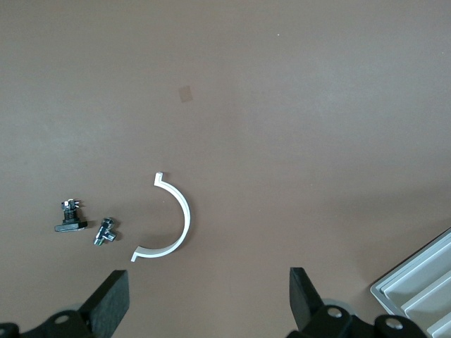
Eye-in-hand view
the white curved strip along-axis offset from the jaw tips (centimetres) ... 38.9
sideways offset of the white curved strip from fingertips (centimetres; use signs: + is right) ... -16.2
